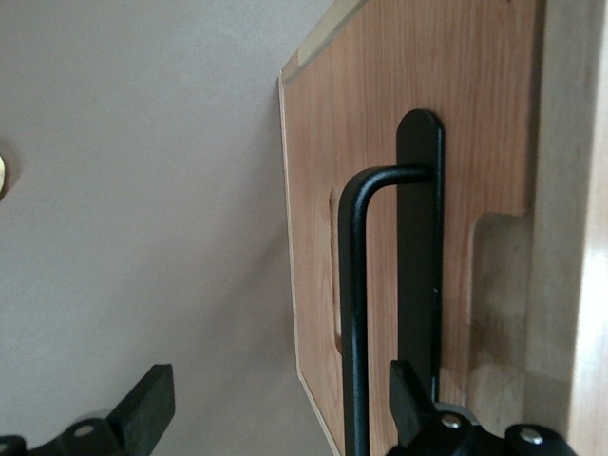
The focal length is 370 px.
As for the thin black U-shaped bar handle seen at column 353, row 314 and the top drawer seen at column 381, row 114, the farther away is the top drawer.
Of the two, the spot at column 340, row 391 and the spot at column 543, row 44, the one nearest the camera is the spot at column 543, row 44.
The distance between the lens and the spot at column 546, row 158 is 9.5 centimetres.
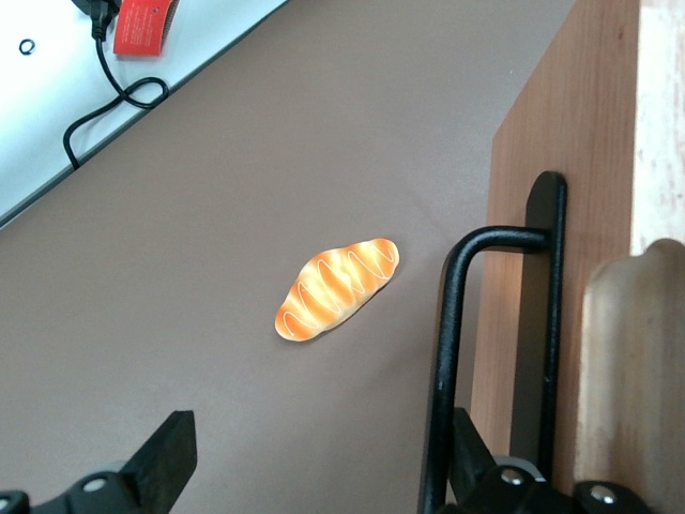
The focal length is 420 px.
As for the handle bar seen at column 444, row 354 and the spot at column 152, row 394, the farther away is the spot at column 152, row 394.
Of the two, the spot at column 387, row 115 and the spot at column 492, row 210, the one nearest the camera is the spot at column 492, row 210.
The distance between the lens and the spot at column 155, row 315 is 41.5 centimetres.
